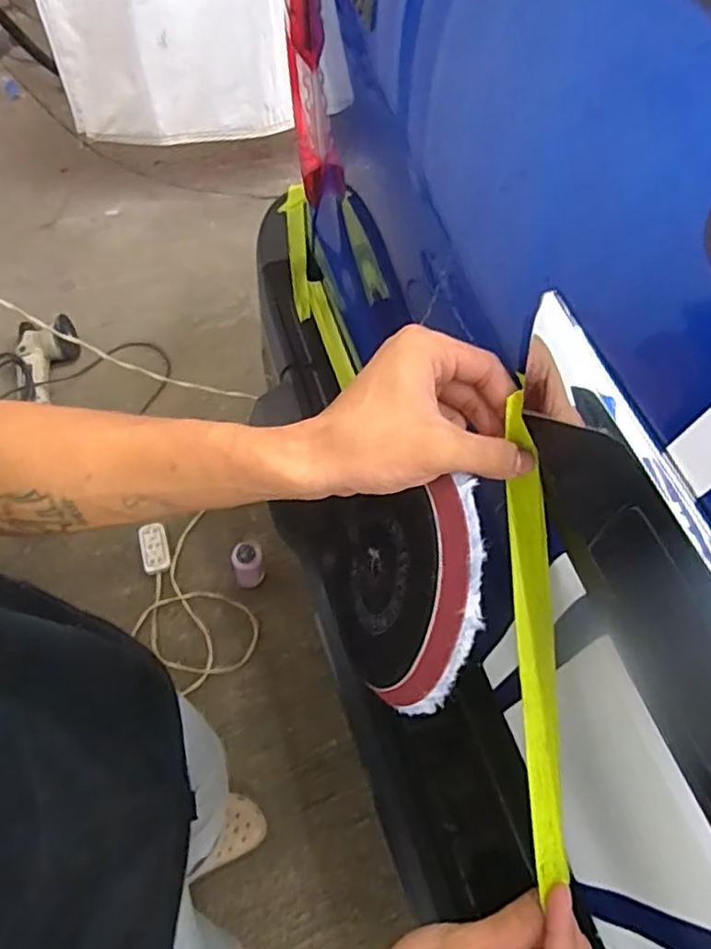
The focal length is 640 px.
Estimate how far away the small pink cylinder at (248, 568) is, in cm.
141.5
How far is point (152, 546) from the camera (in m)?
1.472
